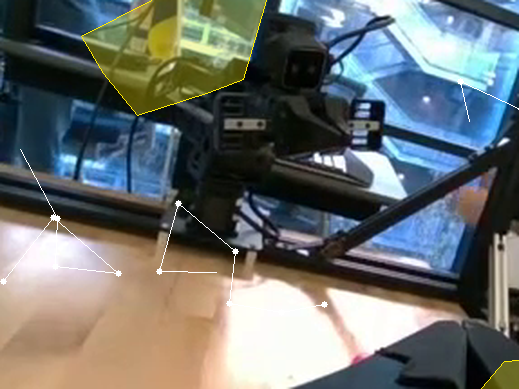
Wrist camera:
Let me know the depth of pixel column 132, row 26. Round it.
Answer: 144 cm
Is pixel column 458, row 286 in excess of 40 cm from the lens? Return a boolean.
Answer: True
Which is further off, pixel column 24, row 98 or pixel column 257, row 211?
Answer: Pixel column 24, row 98
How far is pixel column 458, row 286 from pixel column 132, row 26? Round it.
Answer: 99 cm
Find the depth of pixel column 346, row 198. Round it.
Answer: 107 cm
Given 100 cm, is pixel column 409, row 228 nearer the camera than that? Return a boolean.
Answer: True
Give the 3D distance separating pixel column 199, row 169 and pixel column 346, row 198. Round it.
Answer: 39 cm
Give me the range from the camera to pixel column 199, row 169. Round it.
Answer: 76 cm
